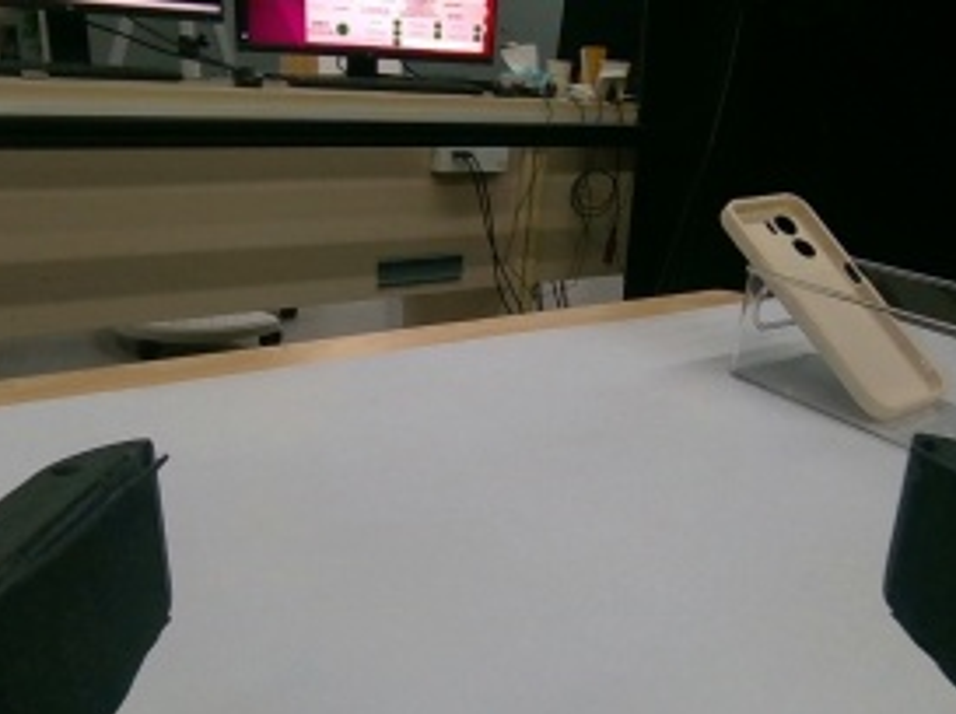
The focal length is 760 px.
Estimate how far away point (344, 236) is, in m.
1.573
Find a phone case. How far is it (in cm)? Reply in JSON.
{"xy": [891, 376], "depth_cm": 43.5}
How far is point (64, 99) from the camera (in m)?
1.210
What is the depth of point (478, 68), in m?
1.906
